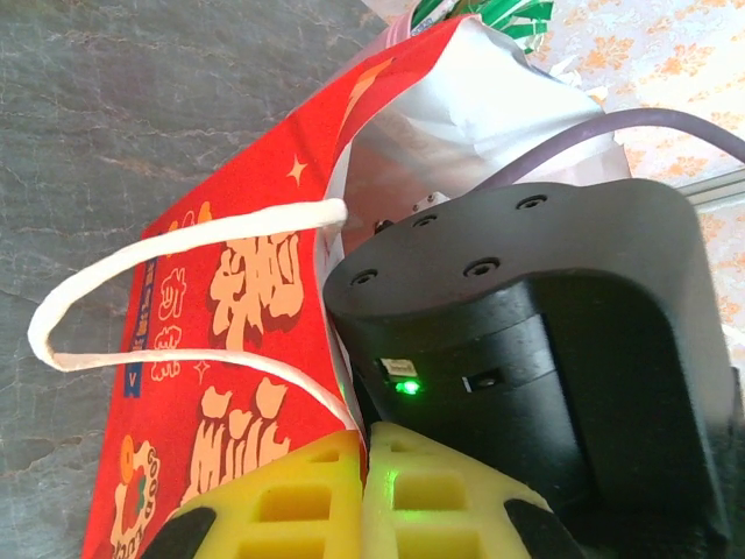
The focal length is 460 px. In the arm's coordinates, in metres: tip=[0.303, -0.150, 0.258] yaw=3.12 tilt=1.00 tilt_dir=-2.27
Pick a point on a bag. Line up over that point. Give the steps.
Bag: pixel (234, 379)
Spot straight below the gripper: (372, 450)
Gap right in the picture: about 0.005 m (measured parallel to the ground, though from here the point appears left of the landing spot)
Gap up in the picture: about 0.017 m
Picture right, in the arm's axes = (cos(yaw), sin(yaw)) = (cos(3.12), sin(3.12)) = (-1.000, 0.022)
Picture up, in the arm's axes = (-sin(yaw), cos(yaw)) = (-0.022, -1.000)
Move = gap right * picture right + gap up * picture up = 0.005 * (-1.000, 0.022) + 0.017 * (-0.022, -1.000) = (-0.005, -0.017) m
New position = tip + move = (0.303, -0.150) + (-0.005, -0.017) = (0.298, -0.167) m
Distance to move = sqrt((-0.005)^2 + (-0.017)^2) = 0.018 m
Lined up before moving (within 0.02 m)? 0.018 < 0.02, so yes
